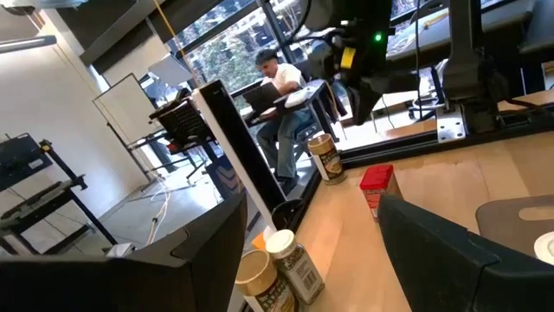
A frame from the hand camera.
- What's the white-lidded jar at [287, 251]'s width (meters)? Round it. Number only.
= 0.04
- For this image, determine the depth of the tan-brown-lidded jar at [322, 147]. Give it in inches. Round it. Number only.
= 25
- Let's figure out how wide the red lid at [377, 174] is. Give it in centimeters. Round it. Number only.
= 4
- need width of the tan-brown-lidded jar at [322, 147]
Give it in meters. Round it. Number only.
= 0.06
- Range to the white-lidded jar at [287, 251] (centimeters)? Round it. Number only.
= 38
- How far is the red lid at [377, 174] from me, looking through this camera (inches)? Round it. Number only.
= 19
